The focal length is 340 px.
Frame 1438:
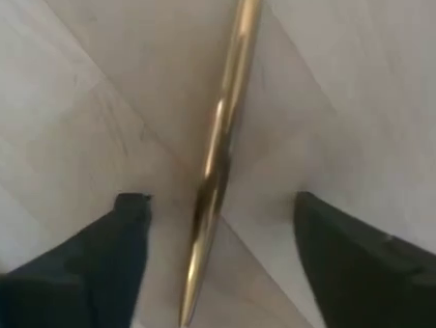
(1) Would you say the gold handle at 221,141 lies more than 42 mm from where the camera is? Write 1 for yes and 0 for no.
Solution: 1
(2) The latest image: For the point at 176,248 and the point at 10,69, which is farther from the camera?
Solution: The point at 176,248
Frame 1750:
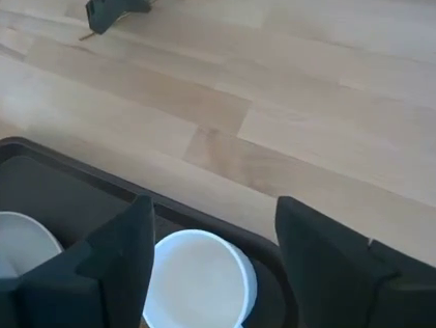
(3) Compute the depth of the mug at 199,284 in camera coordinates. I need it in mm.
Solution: 269 mm
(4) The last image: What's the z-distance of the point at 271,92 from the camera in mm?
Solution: 393 mm
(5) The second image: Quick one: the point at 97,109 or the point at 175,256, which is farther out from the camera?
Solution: The point at 97,109
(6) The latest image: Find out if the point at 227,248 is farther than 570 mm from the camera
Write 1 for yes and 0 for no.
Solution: 0
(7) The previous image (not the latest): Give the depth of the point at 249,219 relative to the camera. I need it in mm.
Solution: 97 mm
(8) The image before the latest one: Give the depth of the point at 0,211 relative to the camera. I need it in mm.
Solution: 86 mm
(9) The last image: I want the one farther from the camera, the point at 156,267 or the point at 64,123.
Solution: The point at 64,123
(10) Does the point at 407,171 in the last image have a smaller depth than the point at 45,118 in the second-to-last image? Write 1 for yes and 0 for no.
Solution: 0
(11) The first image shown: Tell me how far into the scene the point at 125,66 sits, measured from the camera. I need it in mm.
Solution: 80 mm
